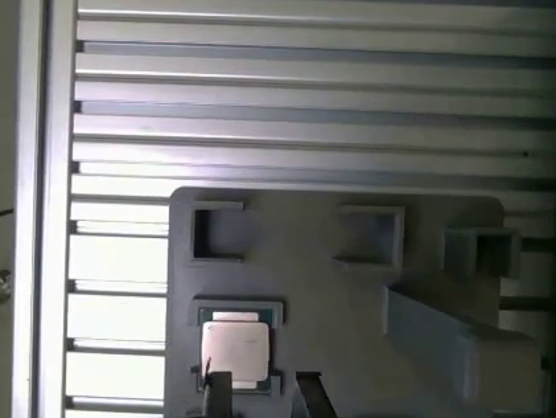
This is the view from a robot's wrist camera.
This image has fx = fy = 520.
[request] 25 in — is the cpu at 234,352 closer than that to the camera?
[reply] Yes
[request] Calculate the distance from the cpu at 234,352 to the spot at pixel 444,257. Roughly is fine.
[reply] 6 in
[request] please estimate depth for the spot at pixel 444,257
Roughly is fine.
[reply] 14 in
